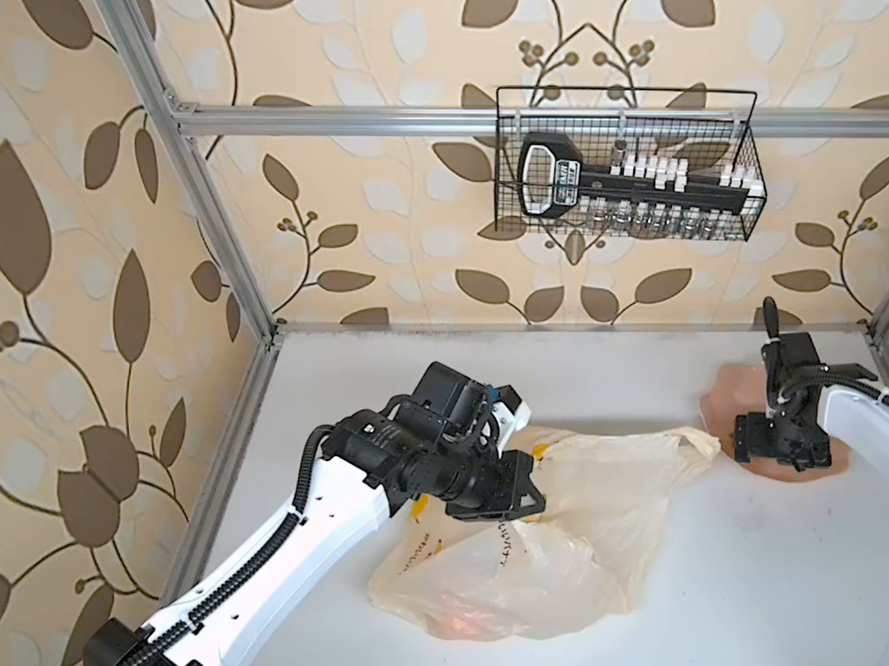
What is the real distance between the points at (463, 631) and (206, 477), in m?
0.562
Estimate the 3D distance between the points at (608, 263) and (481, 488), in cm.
62.6
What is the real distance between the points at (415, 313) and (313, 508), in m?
0.785
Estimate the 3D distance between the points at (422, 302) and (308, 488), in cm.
77.2
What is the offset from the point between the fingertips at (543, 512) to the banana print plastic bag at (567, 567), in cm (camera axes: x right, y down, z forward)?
2.6, 5.8, -2.1
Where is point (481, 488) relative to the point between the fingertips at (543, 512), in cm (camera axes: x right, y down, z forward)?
-6.4, -4.1, -9.7
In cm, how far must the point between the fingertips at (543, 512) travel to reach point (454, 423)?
19.3
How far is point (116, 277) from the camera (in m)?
0.850
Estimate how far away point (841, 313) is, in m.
1.240
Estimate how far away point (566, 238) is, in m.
1.106
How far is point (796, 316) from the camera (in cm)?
124.7
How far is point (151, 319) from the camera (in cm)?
91.8
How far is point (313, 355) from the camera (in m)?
1.213
